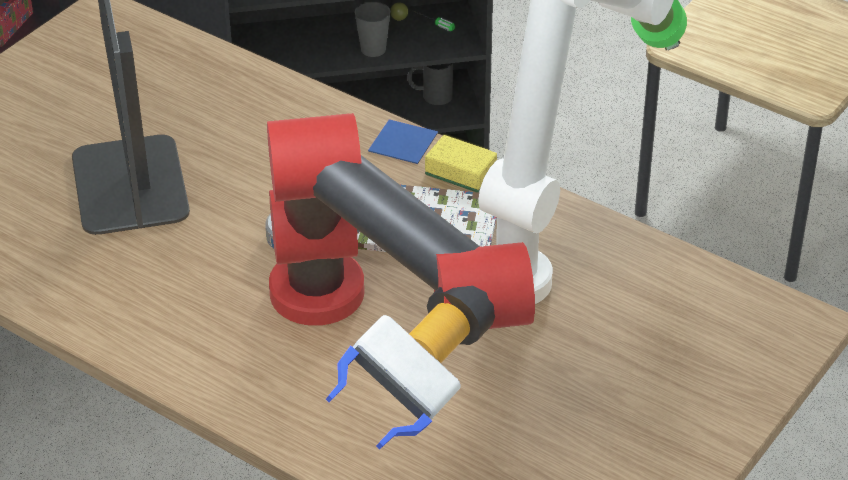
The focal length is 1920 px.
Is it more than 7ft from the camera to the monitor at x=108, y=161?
yes
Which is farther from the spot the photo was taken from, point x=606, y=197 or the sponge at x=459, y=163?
point x=606, y=197
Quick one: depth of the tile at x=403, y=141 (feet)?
10.4
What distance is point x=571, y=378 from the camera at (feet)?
9.1
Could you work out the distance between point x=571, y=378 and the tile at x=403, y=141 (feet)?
1.9
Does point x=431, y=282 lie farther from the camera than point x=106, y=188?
no
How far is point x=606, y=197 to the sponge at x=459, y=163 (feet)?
4.6
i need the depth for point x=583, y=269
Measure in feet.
9.6
